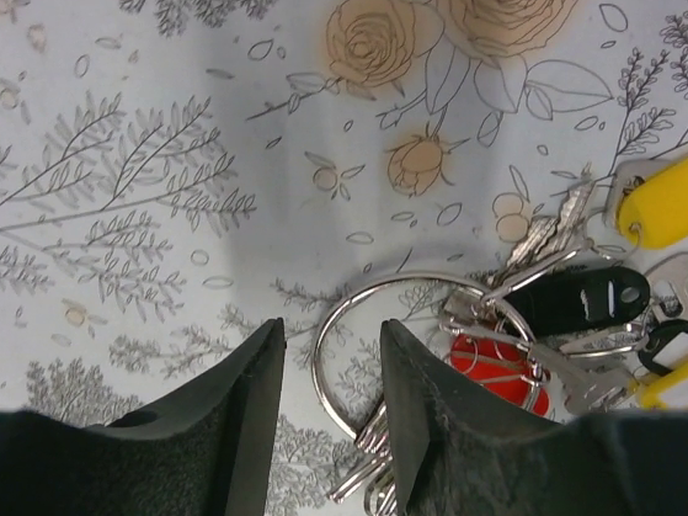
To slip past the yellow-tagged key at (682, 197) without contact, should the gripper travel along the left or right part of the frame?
left
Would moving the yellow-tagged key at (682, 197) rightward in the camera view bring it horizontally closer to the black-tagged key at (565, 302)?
no
